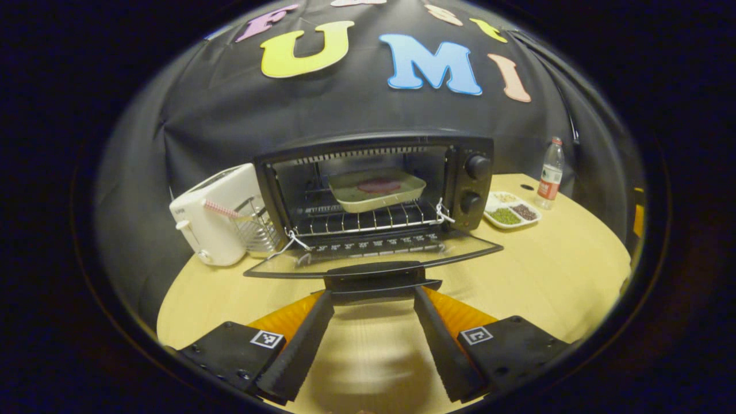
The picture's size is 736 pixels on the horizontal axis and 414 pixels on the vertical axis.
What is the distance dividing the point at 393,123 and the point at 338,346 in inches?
23.25

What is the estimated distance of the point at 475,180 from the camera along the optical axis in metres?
0.25

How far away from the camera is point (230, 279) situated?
0.845 ft

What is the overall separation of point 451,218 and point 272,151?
29.9cm

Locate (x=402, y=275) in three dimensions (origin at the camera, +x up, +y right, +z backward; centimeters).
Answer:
(-6.7, 3.1, -15.3)

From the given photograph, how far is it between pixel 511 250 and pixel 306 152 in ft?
1.25

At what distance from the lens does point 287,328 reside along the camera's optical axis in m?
0.08

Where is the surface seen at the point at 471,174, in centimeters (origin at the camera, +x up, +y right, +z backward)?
(5.9, 15.3, -23.7)

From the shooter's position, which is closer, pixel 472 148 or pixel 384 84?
pixel 472 148

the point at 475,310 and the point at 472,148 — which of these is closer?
the point at 475,310

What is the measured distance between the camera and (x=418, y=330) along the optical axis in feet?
0.54

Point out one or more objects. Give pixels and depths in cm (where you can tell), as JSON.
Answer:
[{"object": "cream tray", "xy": [376, 193]}, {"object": "door handle", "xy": [376, 275], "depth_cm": 14.7}, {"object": "white toaster", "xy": [210, 215], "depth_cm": 23.6}, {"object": "black electric oven", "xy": [472, 183], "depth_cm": 25.0}, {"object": "plastic water bottle", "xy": [549, 172]}, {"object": "wire basket", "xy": [256, 224]}]

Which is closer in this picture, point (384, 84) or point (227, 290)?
point (227, 290)

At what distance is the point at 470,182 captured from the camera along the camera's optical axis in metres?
0.25

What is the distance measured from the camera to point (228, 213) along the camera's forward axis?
0.854 ft

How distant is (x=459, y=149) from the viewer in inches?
8.80

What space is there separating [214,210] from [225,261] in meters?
0.14

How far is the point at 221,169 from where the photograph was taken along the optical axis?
49.9 centimetres
